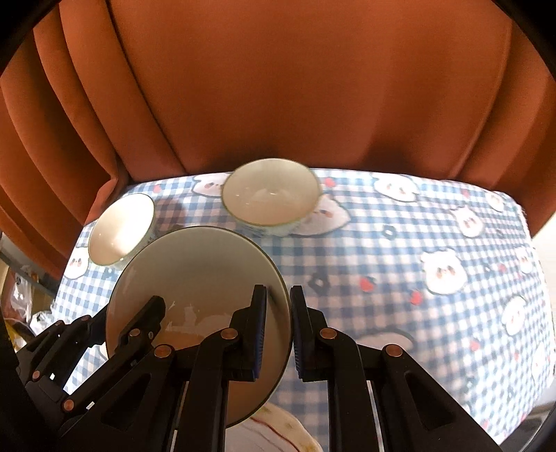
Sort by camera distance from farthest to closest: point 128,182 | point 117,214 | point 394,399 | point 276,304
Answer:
point 128,182 > point 117,214 > point 276,304 > point 394,399

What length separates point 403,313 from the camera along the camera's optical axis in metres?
0.229

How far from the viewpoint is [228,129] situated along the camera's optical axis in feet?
1.024

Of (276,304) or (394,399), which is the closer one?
(394,399)

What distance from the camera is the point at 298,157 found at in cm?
36.7

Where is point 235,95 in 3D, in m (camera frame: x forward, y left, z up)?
(0.258, 0.060, 0.208)

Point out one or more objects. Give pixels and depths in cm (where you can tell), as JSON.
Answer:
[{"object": "pale patterned dish", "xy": [278, 428]}, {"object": "table", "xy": [400, 264], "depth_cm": 26.9}]

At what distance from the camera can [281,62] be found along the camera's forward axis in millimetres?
213

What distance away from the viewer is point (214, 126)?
30.5cm

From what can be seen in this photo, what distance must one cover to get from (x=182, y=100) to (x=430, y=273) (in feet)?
1.501

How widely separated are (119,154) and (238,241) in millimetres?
364

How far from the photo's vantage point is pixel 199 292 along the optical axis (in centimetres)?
13.6

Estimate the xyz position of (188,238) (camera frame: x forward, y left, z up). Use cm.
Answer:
(13.1, 5.7, 0.0)

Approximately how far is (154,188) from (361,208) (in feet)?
1.298

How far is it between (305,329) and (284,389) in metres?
0.171

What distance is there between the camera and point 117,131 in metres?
0.257

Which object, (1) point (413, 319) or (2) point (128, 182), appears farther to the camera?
(2) point (128, 182)

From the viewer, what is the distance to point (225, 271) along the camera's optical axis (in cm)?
13.3
